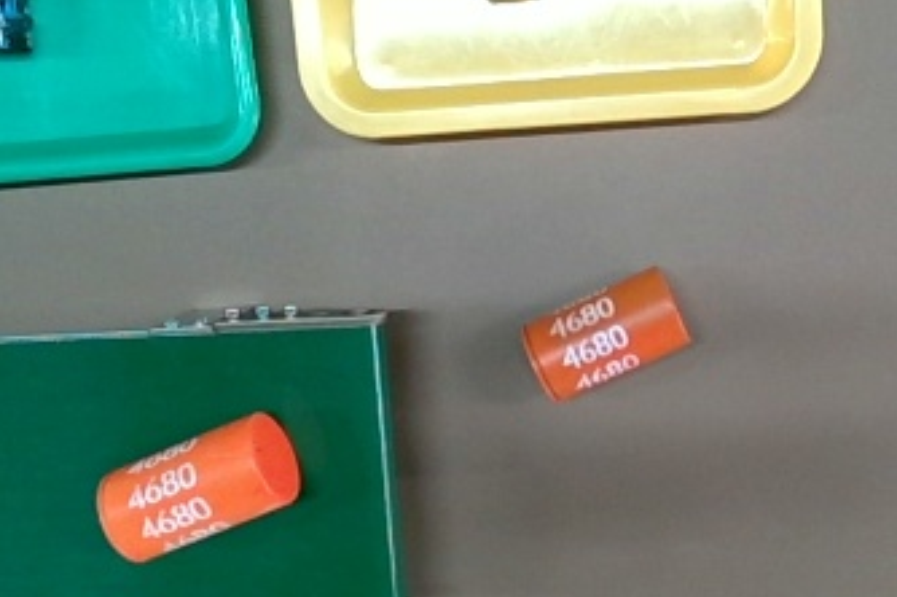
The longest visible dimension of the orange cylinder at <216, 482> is 3.8 inches.
